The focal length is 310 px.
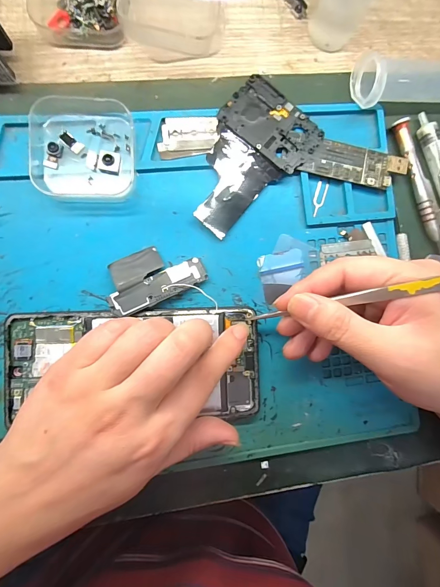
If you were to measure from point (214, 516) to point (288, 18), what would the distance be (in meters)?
0.468

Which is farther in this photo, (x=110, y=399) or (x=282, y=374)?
(x=282, y=374)

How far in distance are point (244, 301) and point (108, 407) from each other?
111 mm

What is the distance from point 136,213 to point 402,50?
24.6 centimetres

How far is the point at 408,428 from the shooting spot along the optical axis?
222 millimetres

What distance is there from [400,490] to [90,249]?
121.9 centimetres

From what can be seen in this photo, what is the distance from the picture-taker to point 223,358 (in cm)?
18.7

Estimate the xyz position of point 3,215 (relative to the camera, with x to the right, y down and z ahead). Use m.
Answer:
(-0.143, -0.052, 0.208)

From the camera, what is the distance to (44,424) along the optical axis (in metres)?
0.155

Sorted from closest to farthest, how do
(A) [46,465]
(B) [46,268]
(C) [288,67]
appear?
(A) [46,465] → (B) [46,268] → (C) [288,67]

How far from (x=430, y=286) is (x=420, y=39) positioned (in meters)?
0.225

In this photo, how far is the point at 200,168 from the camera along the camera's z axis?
21.6 cm

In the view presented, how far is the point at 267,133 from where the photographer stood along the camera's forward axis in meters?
0.214

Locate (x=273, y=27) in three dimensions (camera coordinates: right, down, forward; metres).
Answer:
(0.042, -0.203, 0.231)

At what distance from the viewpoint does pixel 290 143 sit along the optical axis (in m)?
0.215

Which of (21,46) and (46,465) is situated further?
(21,46)

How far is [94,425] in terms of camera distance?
0.150 meters

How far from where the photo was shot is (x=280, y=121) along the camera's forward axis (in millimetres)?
216

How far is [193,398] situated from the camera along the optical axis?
171mm

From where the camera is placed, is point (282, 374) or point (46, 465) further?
point (282, 374)

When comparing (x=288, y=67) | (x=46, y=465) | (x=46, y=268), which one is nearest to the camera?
(x=46, y=465)

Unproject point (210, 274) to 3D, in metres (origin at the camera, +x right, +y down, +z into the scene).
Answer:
(-0.006, -0.013, 0.217)

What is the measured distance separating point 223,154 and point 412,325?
6.37 inches
